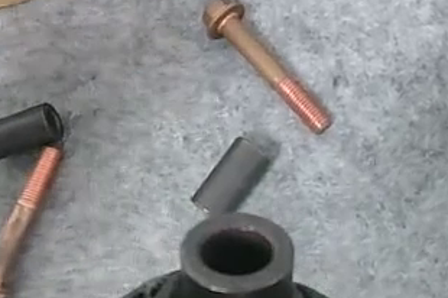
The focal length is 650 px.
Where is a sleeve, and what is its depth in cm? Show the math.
Pixel: (19, 132)
Edges: (13, 113), (25, 153)
Span in the image = sqrt((25 - 13)^2 + (153 - 113)^2) = 42 px
Actual span: about 1.8 cm
Depth = focal length * actual span / span in the image = 650 * 1.8 / 42 = 27.9 cm
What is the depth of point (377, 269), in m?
0.268
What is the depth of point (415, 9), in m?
0.288
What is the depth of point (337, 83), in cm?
28.7
